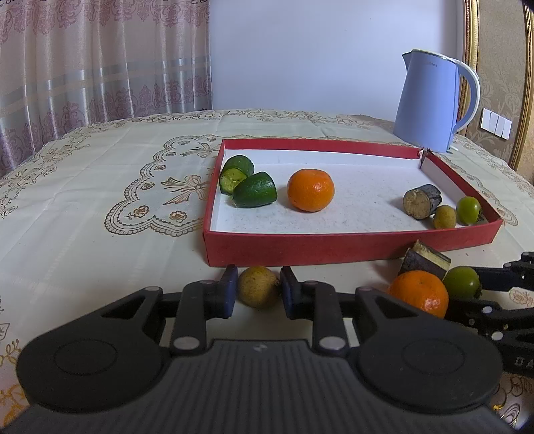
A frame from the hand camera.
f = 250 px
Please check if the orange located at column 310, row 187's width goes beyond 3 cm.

Yes

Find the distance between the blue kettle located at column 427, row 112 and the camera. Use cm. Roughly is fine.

It's about 43 cm away.

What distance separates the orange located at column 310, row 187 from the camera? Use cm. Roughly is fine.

Around 22 cm.

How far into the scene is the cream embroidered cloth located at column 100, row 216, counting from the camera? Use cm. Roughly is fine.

About 22 cm from the camera.

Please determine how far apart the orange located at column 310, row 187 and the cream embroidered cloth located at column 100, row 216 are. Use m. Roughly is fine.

Around 0.21 m.

